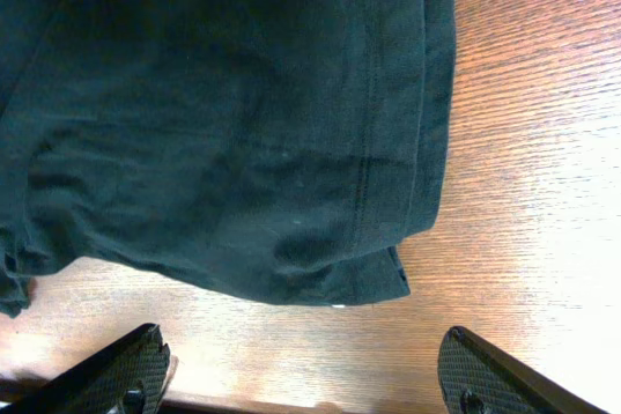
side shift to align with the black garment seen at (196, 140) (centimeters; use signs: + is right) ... -5.9
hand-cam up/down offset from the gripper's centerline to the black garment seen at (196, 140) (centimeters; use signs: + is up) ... +1.8
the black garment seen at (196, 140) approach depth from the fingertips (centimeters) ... 13.2
